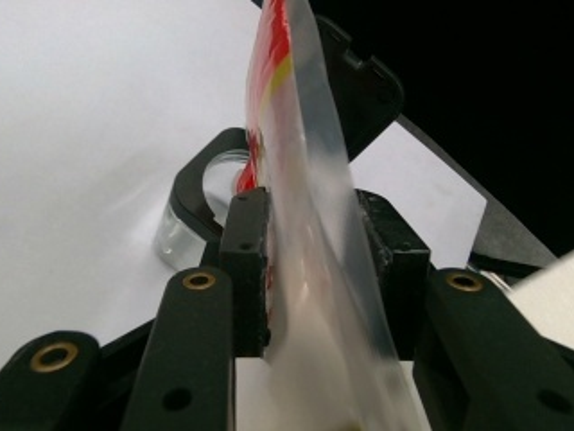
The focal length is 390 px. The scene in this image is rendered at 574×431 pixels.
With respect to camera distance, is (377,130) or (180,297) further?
(377,130)

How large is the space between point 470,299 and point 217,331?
1.76 inches

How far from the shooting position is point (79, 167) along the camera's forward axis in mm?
270

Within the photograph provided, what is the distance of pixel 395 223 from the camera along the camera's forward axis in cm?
9.1

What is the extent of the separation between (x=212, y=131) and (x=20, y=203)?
0.512 ft

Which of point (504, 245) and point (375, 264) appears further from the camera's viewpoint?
point (504, 245)

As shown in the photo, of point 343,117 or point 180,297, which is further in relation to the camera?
point 343,117

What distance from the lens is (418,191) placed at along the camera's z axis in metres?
0.41

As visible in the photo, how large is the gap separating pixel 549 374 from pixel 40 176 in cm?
29.0

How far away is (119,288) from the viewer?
24.7 centimetres

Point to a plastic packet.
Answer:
[309,180]

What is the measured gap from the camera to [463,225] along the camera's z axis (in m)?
0.42

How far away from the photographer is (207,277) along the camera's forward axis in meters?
0.07

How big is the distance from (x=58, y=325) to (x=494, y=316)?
0.24m

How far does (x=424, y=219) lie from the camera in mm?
400

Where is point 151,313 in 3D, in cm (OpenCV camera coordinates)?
(-8.8, 6.4, 24.8)

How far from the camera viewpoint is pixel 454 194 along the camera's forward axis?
1.439 feet

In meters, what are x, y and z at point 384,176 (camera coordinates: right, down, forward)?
(0.099, -0.039, 0.401)
